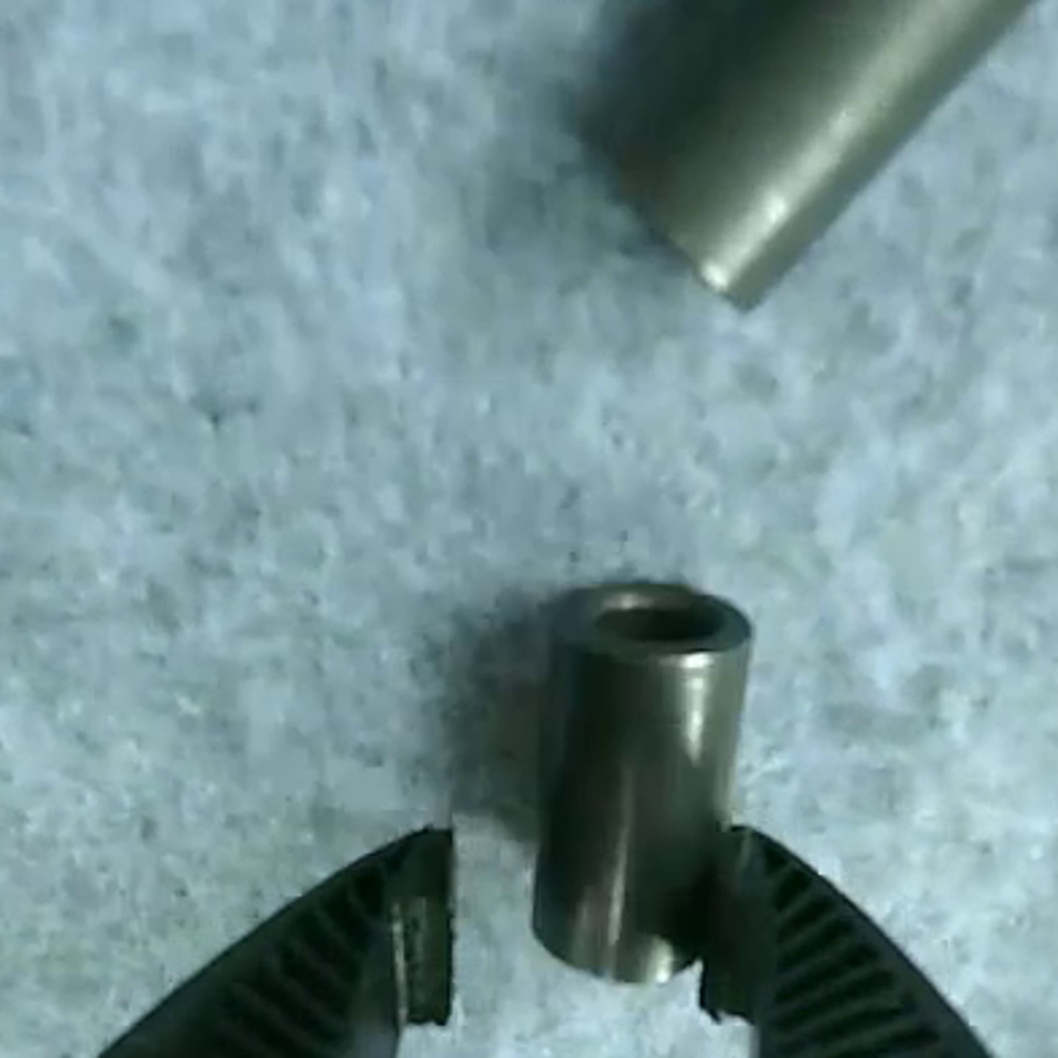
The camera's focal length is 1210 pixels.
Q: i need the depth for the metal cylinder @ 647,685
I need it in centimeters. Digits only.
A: 10.2
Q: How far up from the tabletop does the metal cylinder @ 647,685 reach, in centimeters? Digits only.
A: 1.5
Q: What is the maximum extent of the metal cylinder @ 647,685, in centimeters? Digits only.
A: 3.8
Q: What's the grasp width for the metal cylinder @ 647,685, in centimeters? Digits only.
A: 1.7
